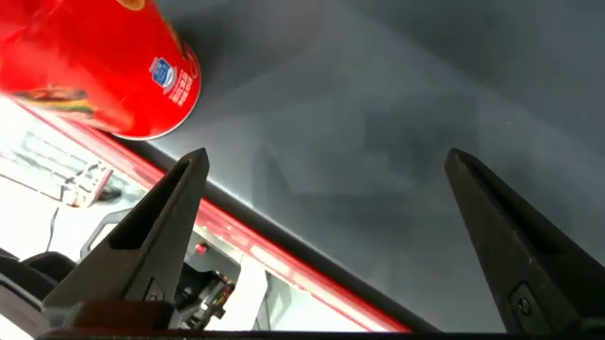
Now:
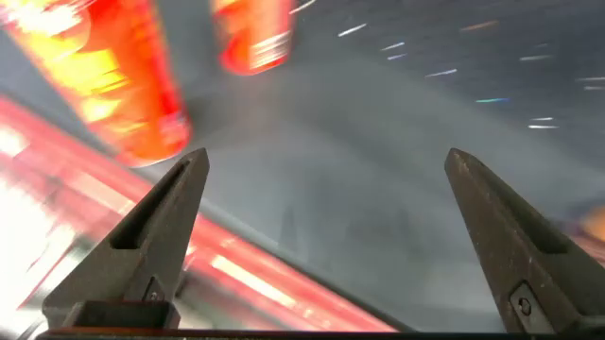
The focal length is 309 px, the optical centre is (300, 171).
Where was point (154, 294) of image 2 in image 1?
on the gripper
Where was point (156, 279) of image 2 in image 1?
on the gripper
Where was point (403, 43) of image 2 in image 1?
out of view
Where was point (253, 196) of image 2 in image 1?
[312, 164]
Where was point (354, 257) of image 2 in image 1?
[479, 282]
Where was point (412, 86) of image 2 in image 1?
out of view
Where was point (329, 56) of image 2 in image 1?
out of view
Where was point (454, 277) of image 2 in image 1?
out of view
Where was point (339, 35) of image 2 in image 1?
out of view
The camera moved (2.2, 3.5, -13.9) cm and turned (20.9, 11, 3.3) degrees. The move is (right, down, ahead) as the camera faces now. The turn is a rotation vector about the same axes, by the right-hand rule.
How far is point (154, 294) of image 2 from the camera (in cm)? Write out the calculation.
In image 1: it moves with the camera, so can't triangulate
Depth by eye: about 7.8 cm
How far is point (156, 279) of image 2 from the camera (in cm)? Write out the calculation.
In image 1: it moves with the camera, so can't triangulate
Depth by eye: about 8.0 cm
